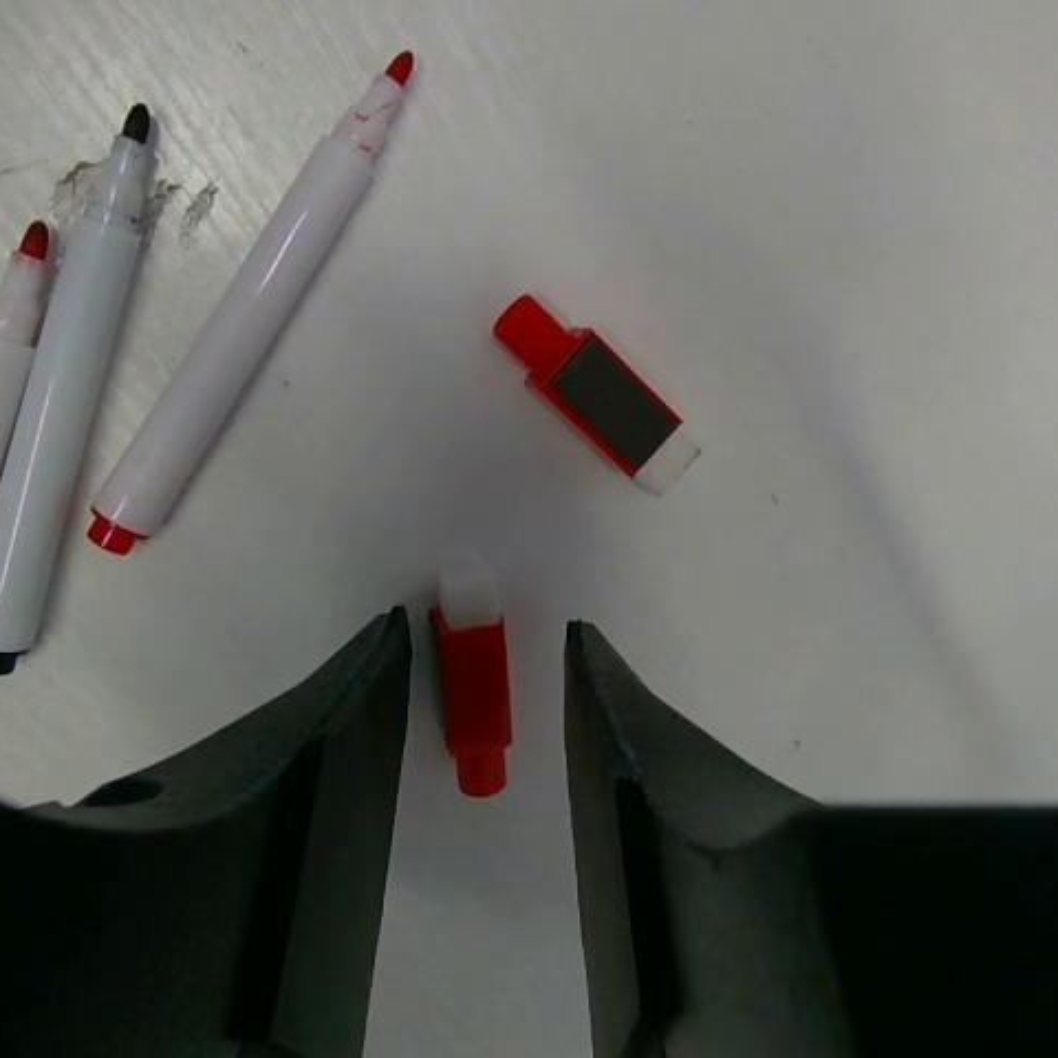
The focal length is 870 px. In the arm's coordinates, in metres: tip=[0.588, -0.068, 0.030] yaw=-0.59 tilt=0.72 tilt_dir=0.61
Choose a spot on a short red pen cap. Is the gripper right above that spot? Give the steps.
Short red pen cap: pixel (470, 702)
Spot straight below the gripper: (487, 637)
Gap right in the picture ≈ -0.004 m
Gap up in the picture ≈ -0.011 m
Picture right, in the arm's axes = (cos(yaw), sin(yaw)) = (cos(-0.59), sin(-0.59)) = (0.831, -0.556)
Picture up, in the arm's axes = (-sin(yaw), cos(yaw)) = (0.556, 0.831)
Move = gap right × picture right + gap up × picture up = -0.004 × (0.831, -0.556) + (-0.011) × (0.556, 0.831) = (-0.009, -0.007) m
Goal = tip + move = (0.588, -0.068) + (-0.009, -0.007) = (0.579, -0.075) m
Length of the move = √((-0.009)² + (-0.007)²) = 0.011 m
Lined up (within 0.02 m)? 0.011 < 0.02, so yes
